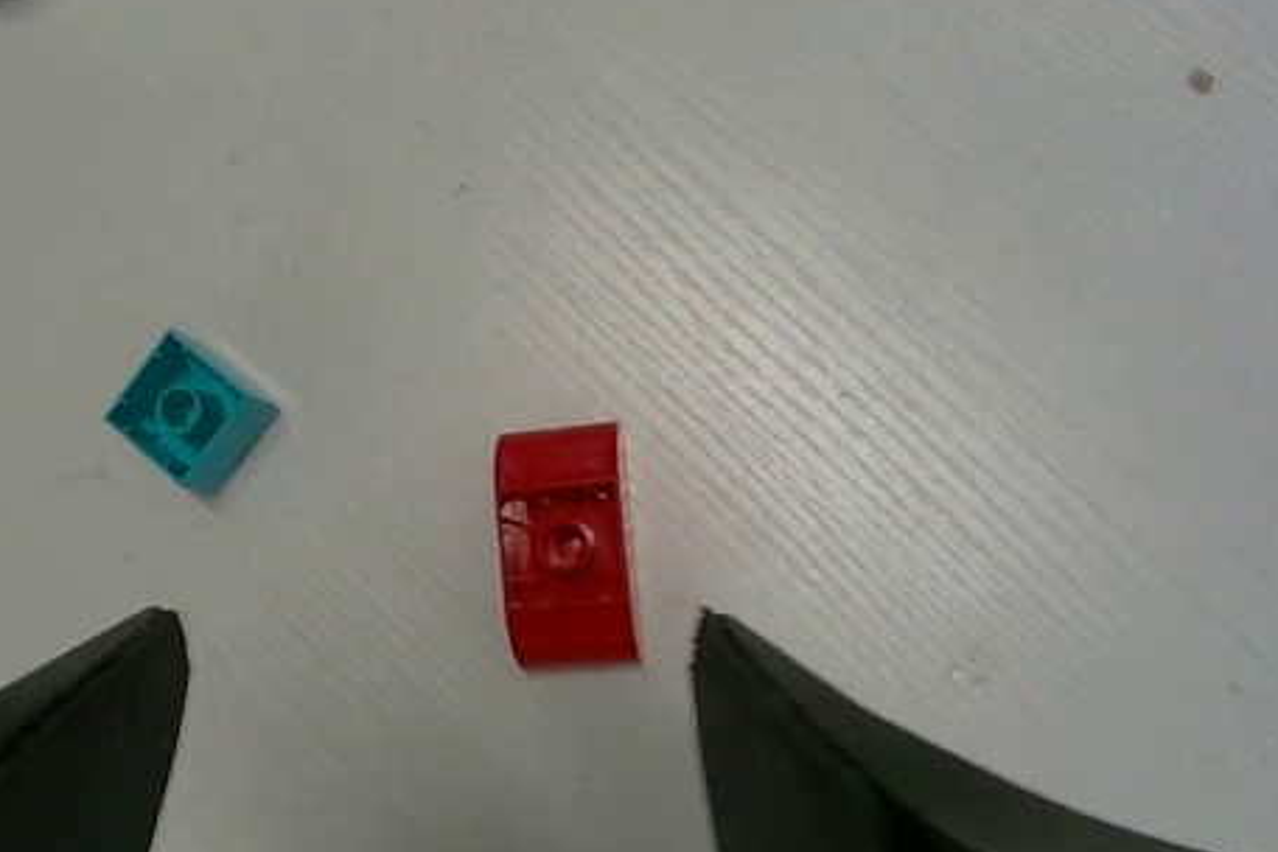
**left or right: which way should the small teal brick @ (186,410) move to be centred horizontally in the shot?**
Right

**Horizontally in the image, is the small teal brick @ (186,410) on the left or the right of the small red plastic lego brick @ (559,500)?**
Left

**Is the small teal brick @ (186,410) thinner than 7 cm in width?**
Yes

**With the gripper fingers opening to 1.5 cm, is the small red plastic lego brick @ (559,500) narrow enough to fit between them?**
No

